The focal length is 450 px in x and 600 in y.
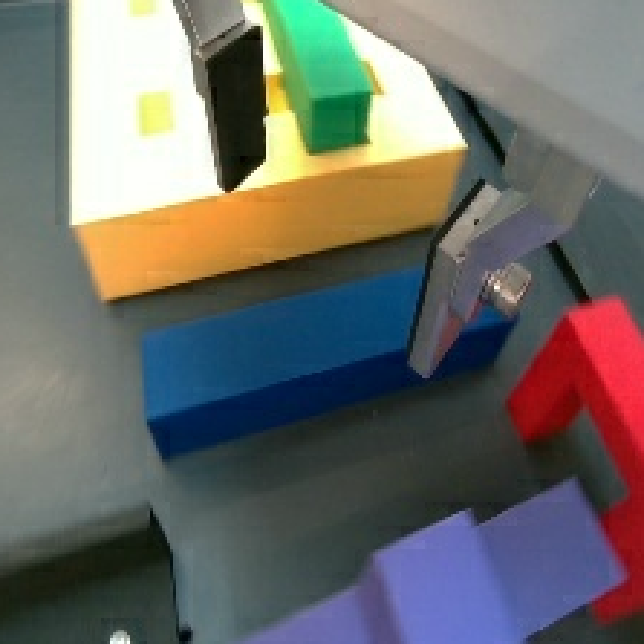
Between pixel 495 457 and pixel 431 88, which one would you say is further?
pixel 431 88

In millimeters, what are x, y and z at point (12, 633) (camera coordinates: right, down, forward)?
(-133, 101, 183)

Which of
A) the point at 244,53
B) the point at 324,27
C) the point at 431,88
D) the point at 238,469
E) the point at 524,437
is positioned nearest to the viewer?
the point at 244,53

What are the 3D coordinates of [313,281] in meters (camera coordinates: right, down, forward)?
(-0.006, -0.019, 0.294)

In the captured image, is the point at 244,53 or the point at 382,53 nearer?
the point at 244,53

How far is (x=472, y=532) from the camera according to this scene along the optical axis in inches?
5.04

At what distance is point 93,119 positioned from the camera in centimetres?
26.3

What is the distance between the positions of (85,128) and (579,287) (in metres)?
0.321

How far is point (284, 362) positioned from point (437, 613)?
0.122m

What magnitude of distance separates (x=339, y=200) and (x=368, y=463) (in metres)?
0.119

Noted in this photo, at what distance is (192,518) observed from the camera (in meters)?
0.219

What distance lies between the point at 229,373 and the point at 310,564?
0.080 metres

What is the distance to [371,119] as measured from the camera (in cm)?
28.6

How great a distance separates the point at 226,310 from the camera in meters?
0.277

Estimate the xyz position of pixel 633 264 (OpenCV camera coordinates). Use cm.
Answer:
(19.2, -2.6, 28.5)

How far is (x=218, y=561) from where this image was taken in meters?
0.211

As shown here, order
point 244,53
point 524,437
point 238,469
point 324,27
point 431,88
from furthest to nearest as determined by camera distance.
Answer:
1. point 431,88
2. point 324,27
3. point 524,437
4. point 238,469
5. point 244,53

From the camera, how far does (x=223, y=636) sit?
197 millimetres

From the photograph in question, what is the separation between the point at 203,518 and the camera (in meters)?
0.220

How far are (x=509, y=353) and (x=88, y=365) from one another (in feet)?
0.827

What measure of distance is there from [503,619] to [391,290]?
0.486 feet

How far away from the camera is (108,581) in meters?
0.194
